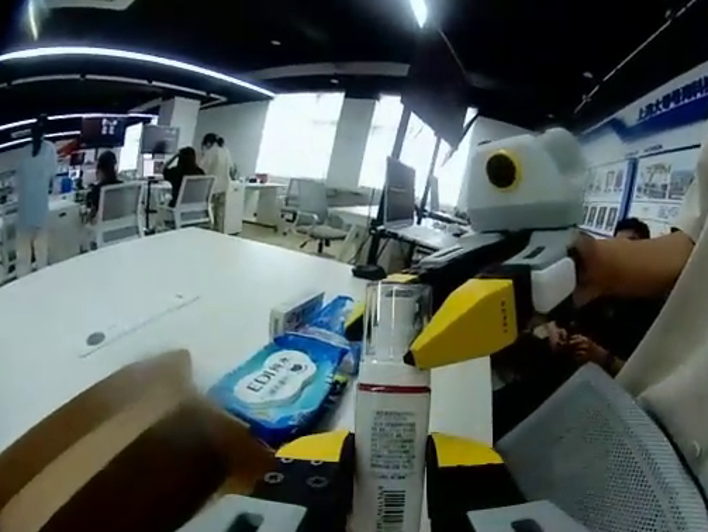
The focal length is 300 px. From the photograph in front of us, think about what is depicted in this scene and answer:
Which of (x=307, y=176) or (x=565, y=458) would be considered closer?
(x=565, y=458)

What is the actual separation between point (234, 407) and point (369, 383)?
22.1 centimetres

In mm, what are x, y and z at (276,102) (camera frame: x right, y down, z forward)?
(-1471, -2981, 4679)

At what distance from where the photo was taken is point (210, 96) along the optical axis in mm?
4659

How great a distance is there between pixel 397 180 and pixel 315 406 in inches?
35.99

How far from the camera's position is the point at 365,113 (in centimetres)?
436.8

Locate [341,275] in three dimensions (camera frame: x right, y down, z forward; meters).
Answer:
(-0.035, 0.025, 0.814)

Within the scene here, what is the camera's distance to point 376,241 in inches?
43.71

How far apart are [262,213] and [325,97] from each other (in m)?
2.213

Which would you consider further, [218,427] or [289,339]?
[289,339]

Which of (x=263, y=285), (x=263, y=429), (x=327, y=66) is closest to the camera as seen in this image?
(x=263, y=429)

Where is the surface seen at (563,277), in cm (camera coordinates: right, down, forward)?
(9.8, 0.3, 11.4)

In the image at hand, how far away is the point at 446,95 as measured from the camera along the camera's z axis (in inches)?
36.98

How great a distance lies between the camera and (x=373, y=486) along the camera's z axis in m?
0.085

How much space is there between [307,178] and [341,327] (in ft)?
14.214

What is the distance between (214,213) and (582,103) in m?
4.611

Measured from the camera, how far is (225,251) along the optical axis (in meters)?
0.875

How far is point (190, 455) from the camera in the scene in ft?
0.602

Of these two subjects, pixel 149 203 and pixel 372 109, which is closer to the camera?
pixel 149 203

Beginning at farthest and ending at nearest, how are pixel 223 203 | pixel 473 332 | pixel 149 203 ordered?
pixel 223 203, pixel 149 203, pixel 473 332

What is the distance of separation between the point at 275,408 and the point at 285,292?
405 mm

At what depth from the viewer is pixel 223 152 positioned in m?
2.997

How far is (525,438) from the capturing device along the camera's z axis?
0.255 meters
